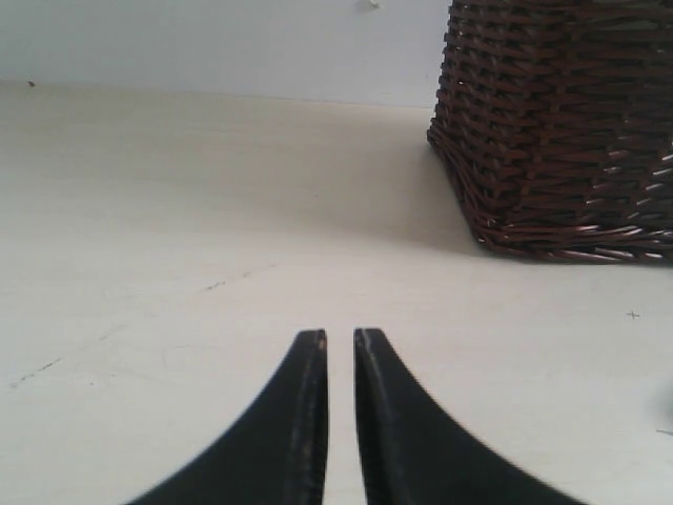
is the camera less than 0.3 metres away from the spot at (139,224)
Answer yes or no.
no
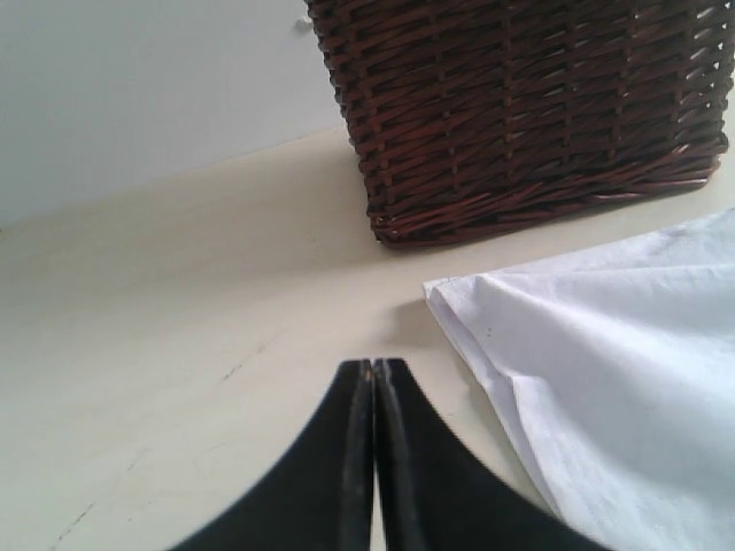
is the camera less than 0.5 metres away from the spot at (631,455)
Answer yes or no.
yes
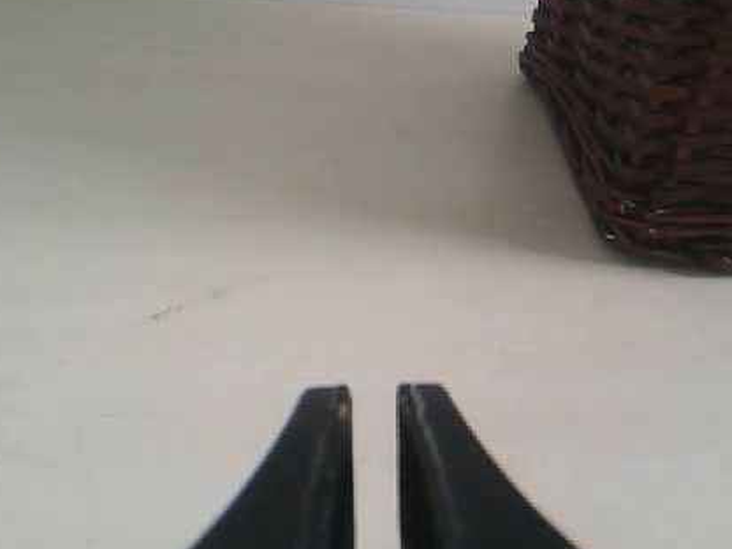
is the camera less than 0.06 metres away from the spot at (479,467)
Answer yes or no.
no
